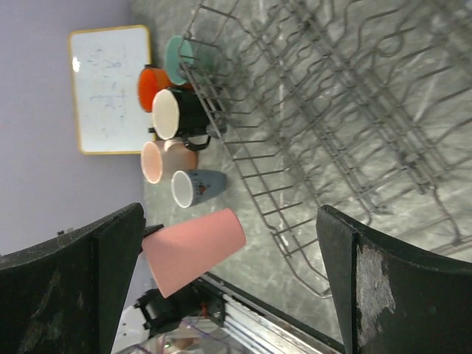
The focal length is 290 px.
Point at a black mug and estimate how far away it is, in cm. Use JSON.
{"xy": [179, 114], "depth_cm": 46.5}
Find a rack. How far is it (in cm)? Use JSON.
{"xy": [343, 97], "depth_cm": 37.8}
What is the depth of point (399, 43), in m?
0.324
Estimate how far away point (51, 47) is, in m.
0.686
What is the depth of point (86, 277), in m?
0.090
